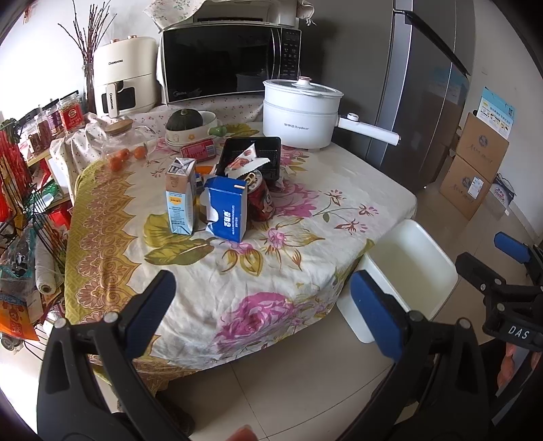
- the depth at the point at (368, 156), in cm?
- roughly 65.8 centimeters
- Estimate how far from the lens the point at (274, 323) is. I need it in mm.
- roughly 274 millimeters
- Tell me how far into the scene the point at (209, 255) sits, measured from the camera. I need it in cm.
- roughly 30.4 centimeters
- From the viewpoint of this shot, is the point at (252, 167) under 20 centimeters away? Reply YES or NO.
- NO
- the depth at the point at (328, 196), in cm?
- roughly 41.7 centimeters
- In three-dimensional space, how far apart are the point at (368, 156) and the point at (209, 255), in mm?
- roughly 638 millimeters
